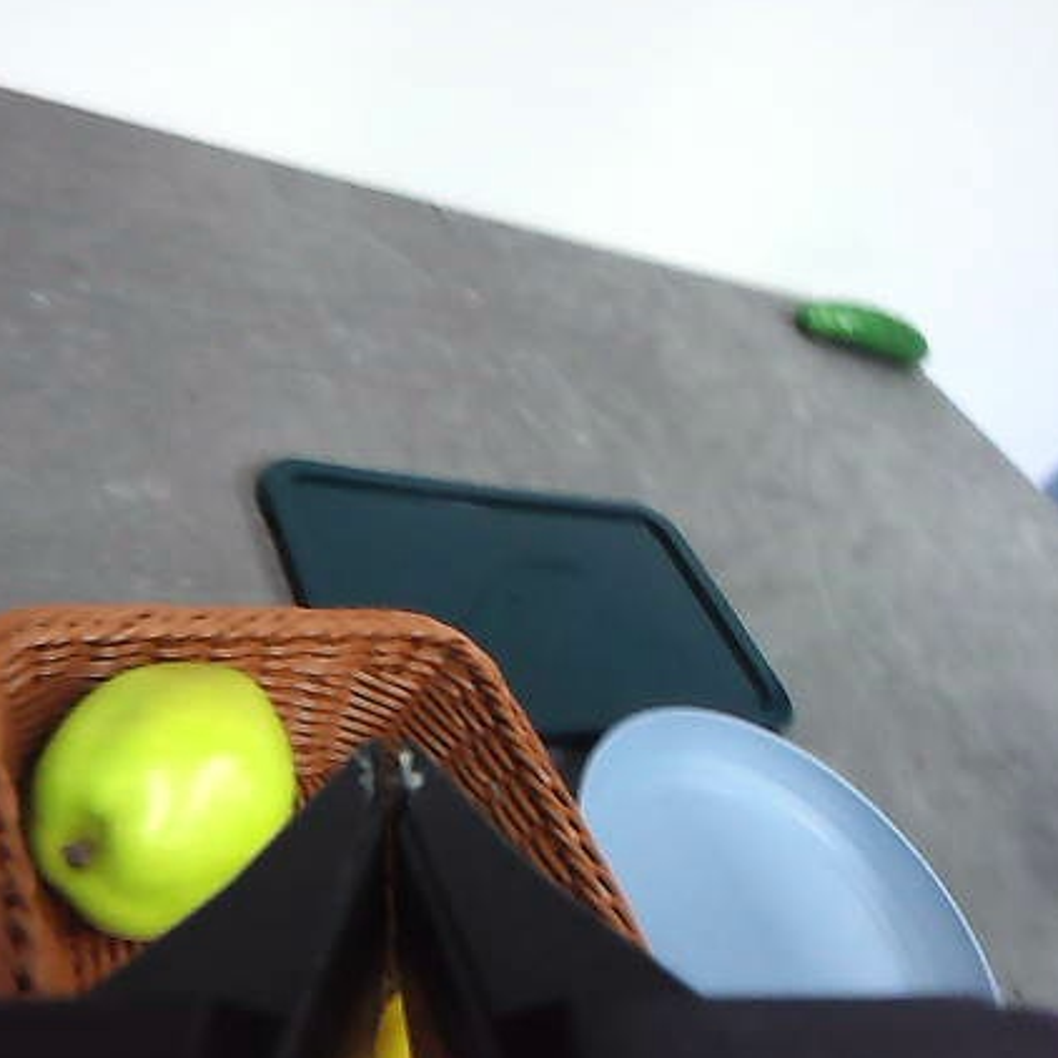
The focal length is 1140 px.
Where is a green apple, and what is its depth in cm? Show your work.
Pixel: (161, 788)
Opposite edges: (57, 890), (259, 687)
Size in the image = sqrt((259 - 57)^2 + (890 - 687)^2) = 286 px
Physical size ≈ 7.8 cm
Depth = focal length * physical size / size in the image = 1140 * 7.8 / 286 = 31.1 cm
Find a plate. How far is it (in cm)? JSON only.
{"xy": [768, 881], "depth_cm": 50.0}
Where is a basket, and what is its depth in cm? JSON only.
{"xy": [352, 680], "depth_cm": 41.2}
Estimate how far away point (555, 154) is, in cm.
90.0
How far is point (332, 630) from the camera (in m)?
0.395
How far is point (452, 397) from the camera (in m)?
0.682
